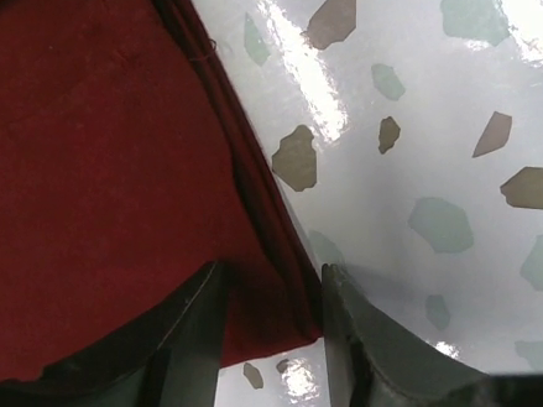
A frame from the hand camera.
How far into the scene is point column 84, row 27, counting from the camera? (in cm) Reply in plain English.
From where the picture was taken, point column 84, row 27 is about 15.8 cm away.
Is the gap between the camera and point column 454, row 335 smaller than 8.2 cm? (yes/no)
no
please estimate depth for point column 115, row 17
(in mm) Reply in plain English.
Measured from the camera, point column 115, row 17 is 154 mm away.
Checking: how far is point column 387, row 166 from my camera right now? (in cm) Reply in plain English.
In this image, the depth of point column 387, row 166 is roughly 13.7 cm.
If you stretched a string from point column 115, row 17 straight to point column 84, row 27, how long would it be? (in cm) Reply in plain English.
The Euclidean distance from point column 115, row 17 to point column 84, row 27 measures 1.2 cm.
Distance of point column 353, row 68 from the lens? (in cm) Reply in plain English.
The estimated depth of point column 353, row 68 from the camera is 13.5 cm.
